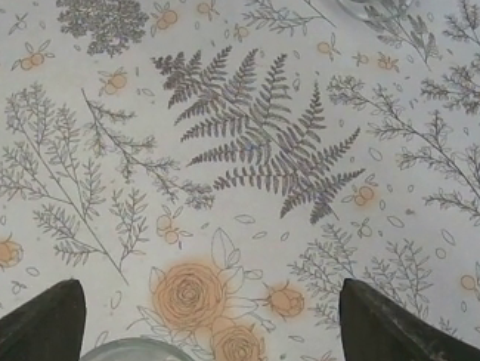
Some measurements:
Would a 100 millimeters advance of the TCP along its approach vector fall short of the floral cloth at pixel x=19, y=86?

yes

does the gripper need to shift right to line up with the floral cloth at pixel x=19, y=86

no

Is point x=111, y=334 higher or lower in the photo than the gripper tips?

lower

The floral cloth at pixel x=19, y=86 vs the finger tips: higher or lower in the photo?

higher

